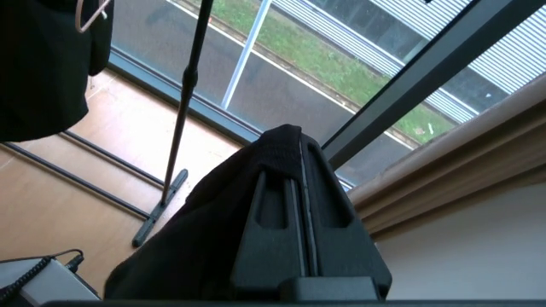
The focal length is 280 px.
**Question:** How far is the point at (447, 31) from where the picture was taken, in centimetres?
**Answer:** About 90.1 cm.

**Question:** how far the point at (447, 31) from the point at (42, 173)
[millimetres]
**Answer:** About 1676 mm.

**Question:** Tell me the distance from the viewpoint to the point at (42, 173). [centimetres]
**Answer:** About 118.4 cm.

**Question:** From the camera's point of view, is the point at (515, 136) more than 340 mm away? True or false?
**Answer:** True.

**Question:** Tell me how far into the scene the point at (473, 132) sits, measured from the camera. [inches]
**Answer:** About 33.4 in.

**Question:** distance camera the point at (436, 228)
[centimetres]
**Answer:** About 112.1 cm.

